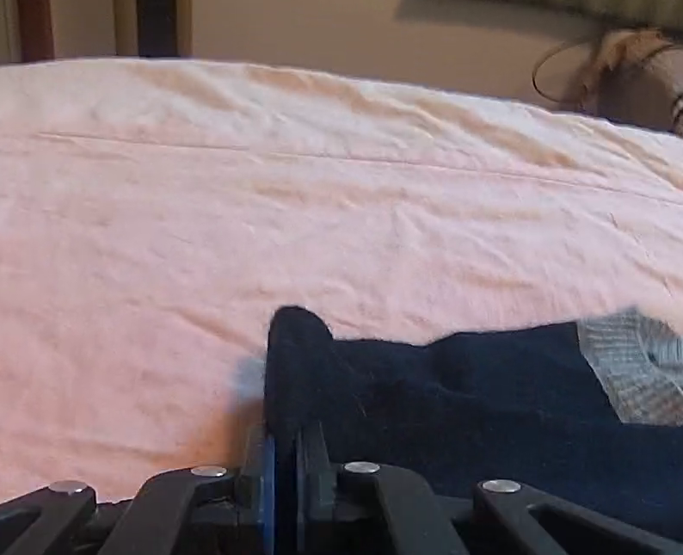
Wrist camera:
[INFO] pixel (98, 482) range from camera (m): 0.166
[INFO] closest to lens, pixel (672, 268) or pixel (596, 114): pixel (672, 268)
[INFO] range to pixel (276, 20) (m): 1.152
[INFO] pixel (414, 145) distance from lens (m): 0.388
[INFO] direct distance pixel (596, 114)–pixel (132, 238) (m): 1.016
[INFO] 3D distance between pixel (98, 482) and pixel (276, 20) (m): 1.128
[INFO] depth to pixel (132, 238) (m): 0.271
[INFO] estimated depth of pixel (347, 82) (m): 0.486
